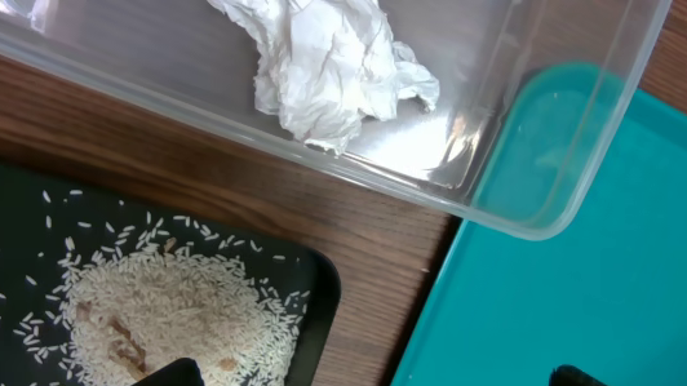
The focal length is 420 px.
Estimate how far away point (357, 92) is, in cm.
21.8
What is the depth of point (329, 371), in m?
0.284
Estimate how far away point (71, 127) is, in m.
0.227
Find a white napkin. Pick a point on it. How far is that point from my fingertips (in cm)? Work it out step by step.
Where the fingertips would meet: pixel (372, 382), depth ≈ 9.5 cm
White napkin: pixel (337, 76), depth ≈ 21.2 cm
Ahead = object depth − fingertip depth = 21.2 − 9.5 = 11.7 cm
Right of the fingertips ≈ -1.9 cm
Down from the fingertips ≈ -11.3 cm
Total distance = √(ahead² + right² + down²) = √(11.7² + (-1.9)² + (-11.3)²) = 16.4 cm
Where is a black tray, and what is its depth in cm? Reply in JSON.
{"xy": [4, 226], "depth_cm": 22.6}
